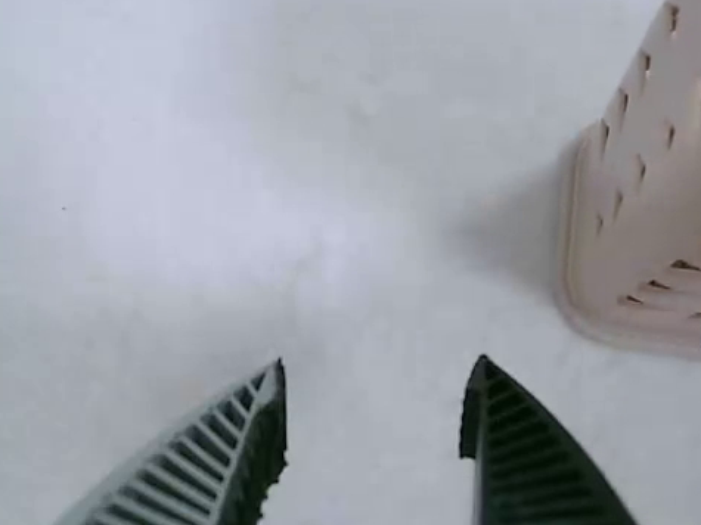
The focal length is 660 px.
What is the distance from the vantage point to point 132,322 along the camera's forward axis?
0.669 ft

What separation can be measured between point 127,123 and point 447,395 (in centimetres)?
13.8

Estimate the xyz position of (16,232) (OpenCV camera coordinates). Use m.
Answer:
(-0.110, -0.010, 0.217)

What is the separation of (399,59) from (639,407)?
12.7 cm

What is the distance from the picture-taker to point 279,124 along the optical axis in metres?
0.217

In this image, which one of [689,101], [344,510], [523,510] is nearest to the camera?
[523,510]

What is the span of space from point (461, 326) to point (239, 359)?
0.066m

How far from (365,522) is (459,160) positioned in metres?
0.110

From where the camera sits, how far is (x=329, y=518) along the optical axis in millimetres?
183

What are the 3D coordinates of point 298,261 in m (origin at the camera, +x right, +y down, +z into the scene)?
(-0.016, 0.000, 0.204)

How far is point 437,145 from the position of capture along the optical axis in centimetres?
21.0

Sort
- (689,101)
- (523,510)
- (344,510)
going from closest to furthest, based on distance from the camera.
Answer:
1. (523,510)
2. (689,101)
3. (344,510)

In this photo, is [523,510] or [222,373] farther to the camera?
[222,373]

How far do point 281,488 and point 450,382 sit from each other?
0.056 meters

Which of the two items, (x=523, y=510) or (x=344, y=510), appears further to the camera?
(x=344, y=510)

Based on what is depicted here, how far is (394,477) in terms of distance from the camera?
7.26 inches

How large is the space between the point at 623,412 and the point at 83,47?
8.28 inches

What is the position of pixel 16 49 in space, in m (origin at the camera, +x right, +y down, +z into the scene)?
(-0.120, -0.077, 0.236)

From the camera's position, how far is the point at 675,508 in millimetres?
176

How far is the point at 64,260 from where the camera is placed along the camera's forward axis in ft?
0.696

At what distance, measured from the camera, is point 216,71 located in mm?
225

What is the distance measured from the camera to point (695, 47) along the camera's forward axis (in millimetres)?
120
